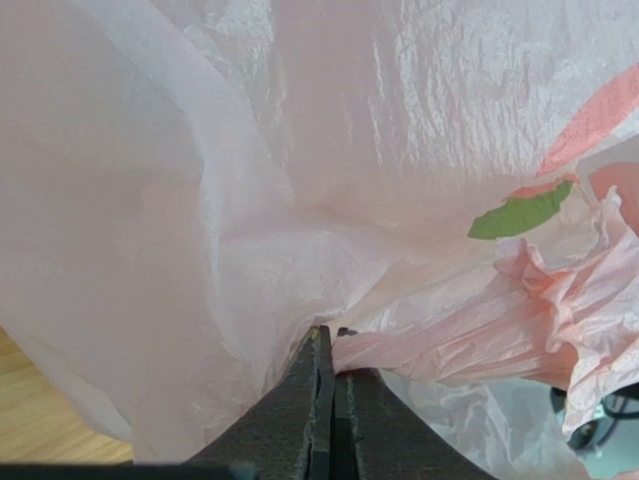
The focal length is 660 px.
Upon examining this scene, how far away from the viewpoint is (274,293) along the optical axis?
0.14 m

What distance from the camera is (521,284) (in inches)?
5.34

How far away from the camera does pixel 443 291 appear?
14.5 centimetres

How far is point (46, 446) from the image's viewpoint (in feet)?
1.00

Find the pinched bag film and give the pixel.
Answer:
[319, 148]

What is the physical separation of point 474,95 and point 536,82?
1.5 cm

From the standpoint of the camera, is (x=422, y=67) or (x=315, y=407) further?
(x=422, y=67)

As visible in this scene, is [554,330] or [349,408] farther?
[554,330]

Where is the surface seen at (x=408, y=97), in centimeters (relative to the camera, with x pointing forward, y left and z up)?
(14.7, -2.0, 3.2)

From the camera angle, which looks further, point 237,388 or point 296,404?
point 237,388

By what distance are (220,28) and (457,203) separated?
0.223ft

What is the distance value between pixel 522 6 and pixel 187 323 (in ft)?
0.34

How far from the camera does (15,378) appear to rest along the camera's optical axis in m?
0.29

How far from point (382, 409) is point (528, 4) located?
103mm

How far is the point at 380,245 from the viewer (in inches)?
5.89

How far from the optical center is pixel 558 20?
151 millimetres

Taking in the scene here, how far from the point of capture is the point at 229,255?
0.478 feet

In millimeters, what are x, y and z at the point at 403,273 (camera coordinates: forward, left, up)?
(147, -19, -7)
